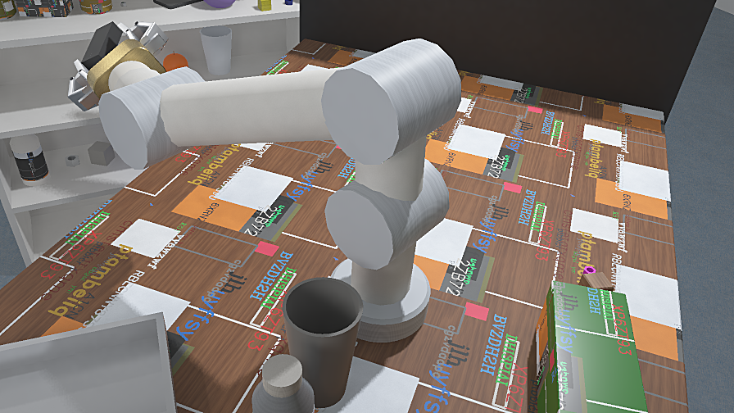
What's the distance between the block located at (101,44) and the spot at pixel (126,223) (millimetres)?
247 mm.
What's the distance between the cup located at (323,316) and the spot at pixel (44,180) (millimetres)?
1271 mm.
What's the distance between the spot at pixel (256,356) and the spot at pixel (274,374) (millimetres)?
157 mm.
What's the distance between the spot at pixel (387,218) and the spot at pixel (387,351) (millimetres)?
164 mm.
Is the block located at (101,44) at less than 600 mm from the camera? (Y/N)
N.
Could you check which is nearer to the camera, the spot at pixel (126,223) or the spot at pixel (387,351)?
The spot at pixel (387,351).
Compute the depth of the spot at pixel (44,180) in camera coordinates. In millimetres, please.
1541 mm.
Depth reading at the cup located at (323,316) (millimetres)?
556 mm.
